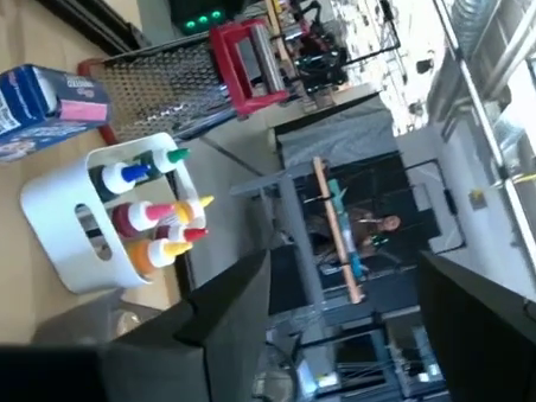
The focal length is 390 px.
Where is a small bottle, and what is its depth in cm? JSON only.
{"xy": [114, 178], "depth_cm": 34.6}
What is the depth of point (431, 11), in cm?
364.5
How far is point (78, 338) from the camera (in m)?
0.313
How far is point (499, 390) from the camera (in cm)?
6.8
